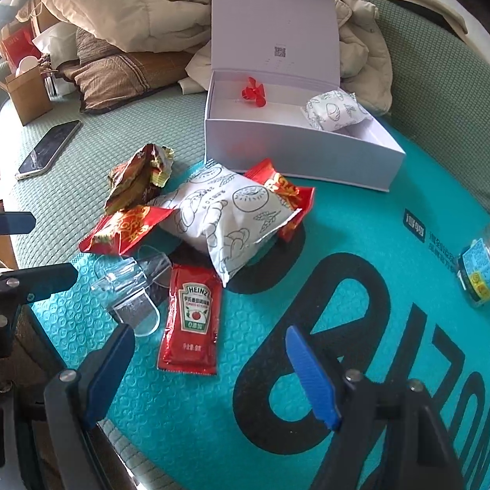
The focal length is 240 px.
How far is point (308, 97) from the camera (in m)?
0.32
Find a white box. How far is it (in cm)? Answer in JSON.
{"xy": [291, 75], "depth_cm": 29.1}
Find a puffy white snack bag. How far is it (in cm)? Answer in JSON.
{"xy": [226, 215], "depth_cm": 15.3}
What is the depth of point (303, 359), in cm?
9.1
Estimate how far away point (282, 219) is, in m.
0.17
